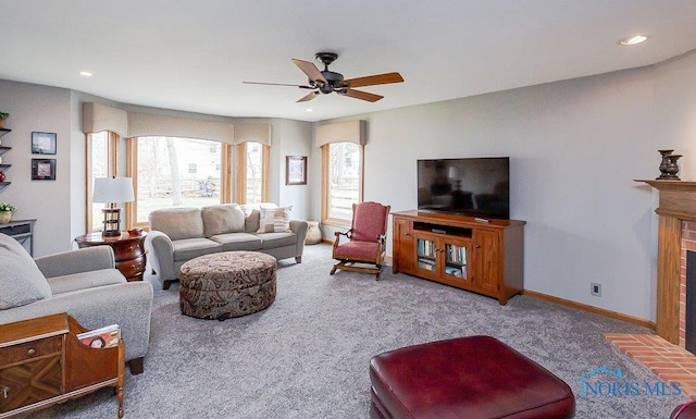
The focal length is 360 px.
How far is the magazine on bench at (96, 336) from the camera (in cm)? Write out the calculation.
Opposite edges: (79, 341), (120, 330)
Physical size: about 23.9 cm
Size in pixels = sqrt((120 - 79)^2 + (341 - 330)^2) = 42 px
Depth = focal length * physical size / size in pixels = 360 * 23.9 / 42 = 204.9 cm
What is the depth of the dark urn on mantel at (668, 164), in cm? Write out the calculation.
Opposite edges: (669, 149), (669, 179)
Physical size: about 24.0 cm
Size in pixels = 179 - 149 = 30 px
Depth = focal length * physical size / size in pixels = 360 * 24.0 / 30 = 288.0 cm
